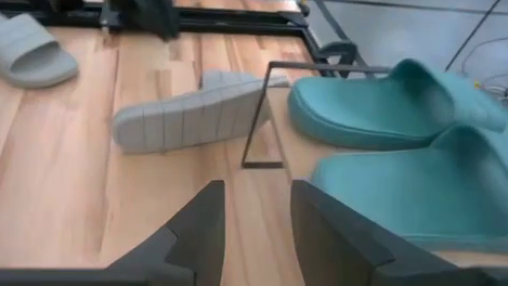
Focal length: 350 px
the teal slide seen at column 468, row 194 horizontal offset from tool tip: 8 inches to the right
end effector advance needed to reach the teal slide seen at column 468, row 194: 7 inches
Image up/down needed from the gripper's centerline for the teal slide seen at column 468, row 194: down
